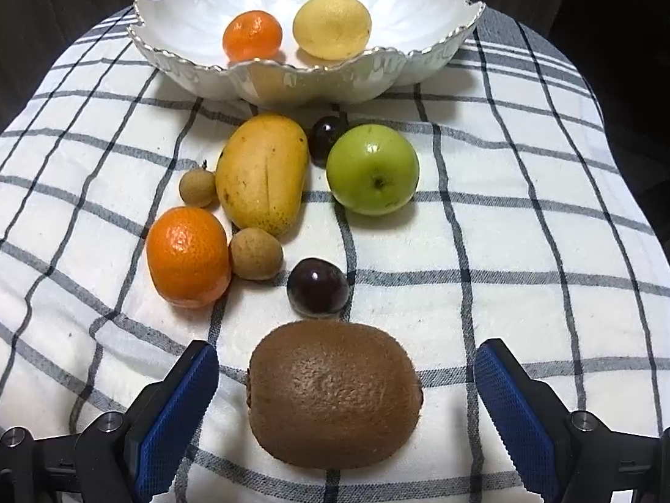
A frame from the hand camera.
Measured along the camera's axes, the move that sends the white scalloped bowl @ (x=193, y=3) to where the small tangerine @ (x=253, y=34) is comes to 77 mm to the right, 74 mm down and 42 mm back.
Relative to the small tangerine @ (x=253, y=34), the mango @ (x=263, y=173) is, in the camera's directions, 28 mm to the right, 120 mm down and 62 mm back.
In image terms, the vertical direction the brown kiwi must move to reach the white scalloped bowl @ (x=193, y=3) is up.
To reach the small tangerine, the green apple would have to move horizontally in the image, toward the left.
Horizontally in the image, the white scalloped bowl @ (x=193, y=3) is, relative to the brown kiwi, to the left.
camera-frame move from the white scalloped bowl @ (x=193, y=3) to the lemon @ (x=332, y=26): 136 mm to the right, 74 mm down and 49 mm back
In distance from the camera, the white scalloped bowl @ (x=193, y=3) compared with the brown kiwi is farther.
The small tangerine is the target; the vertical direction the green apple needs to travel in the image is up.
